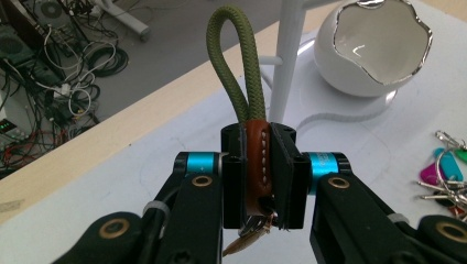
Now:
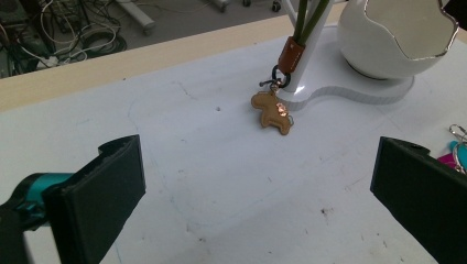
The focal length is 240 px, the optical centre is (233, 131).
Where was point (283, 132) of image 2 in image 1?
hidden
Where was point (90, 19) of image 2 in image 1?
[89, 38]
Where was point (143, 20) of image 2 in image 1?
[138, 27]
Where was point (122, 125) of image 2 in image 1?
[137, 192]
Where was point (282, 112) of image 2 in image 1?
hidden
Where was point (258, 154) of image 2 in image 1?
hidden
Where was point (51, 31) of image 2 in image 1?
[57, 58]
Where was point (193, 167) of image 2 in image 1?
hidden
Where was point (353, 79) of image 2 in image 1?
[336, 101]
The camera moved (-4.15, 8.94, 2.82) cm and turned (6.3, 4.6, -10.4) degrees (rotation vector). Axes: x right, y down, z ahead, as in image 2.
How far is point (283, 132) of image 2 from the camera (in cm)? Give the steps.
In image 1: hidden, so can't triangulate
Depth ≈ 27.0 cm
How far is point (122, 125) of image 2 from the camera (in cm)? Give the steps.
In image 1: (137, 192)
Lens distortion: small
Corrected for the turn = (137, 192) rotated by (-6.3, -4.6, 10.4) degrees = (98, 202)
Parallax in y = 202 − 125 = 77 px
Pixels from centre = 202 − 131 = 71 px
Depth = (focal length × move down − pixels from centre × move ahead) / parallax = (240 × 8.94 − 71 × 2.82) / 77 = (2145.6 − 200.22) / 77 = 1945.38 / 77 = 25.3 cm
